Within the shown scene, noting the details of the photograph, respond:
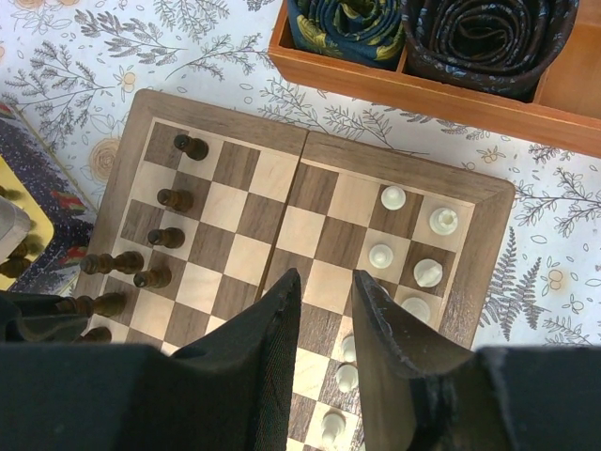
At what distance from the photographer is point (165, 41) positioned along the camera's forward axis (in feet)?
1.135

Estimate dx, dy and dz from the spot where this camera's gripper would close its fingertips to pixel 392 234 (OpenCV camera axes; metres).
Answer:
(0.052, -0.014, 0.117)

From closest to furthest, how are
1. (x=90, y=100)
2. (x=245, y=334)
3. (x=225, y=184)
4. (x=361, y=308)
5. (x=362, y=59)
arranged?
(x=245, y=334), (x=361, y=308), (x=362, y=59), (x=225, y=184), (x=90, y=100)

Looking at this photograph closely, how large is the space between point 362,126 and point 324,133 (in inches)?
1.46

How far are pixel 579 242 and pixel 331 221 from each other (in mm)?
169

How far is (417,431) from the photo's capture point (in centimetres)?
5.2

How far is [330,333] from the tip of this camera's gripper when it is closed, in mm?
135

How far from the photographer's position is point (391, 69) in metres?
0.262

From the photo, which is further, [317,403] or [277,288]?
[317,403]

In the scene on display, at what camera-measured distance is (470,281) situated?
25.3 cm

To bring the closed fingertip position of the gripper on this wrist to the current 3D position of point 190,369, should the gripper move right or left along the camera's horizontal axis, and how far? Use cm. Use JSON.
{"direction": "left", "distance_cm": 2.1}

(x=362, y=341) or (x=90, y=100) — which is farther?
(x=90, y=100)

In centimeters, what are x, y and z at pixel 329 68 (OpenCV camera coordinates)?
(1.9, -10.0, 25.9)

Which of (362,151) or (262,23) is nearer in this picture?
(362,151)

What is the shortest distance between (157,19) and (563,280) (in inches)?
14.77

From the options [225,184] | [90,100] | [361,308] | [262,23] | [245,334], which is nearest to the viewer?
[245,334]

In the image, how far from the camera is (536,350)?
0.032m

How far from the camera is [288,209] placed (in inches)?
11.18

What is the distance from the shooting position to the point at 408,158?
0.267 meters

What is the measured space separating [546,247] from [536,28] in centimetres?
13.9

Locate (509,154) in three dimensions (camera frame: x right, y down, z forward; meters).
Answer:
(0.147, -0.050, 0.275)

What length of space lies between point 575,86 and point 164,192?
28.8 cm

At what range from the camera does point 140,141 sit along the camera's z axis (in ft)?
1.042

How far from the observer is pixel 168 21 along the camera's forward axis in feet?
1.136

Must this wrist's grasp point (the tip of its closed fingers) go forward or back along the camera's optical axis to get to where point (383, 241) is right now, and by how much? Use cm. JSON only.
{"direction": "forward", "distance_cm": 11.9}

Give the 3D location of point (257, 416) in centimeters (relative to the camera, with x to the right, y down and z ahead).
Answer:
(-0.7, 3.0, 6.3)

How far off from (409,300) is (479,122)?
12.9 cm
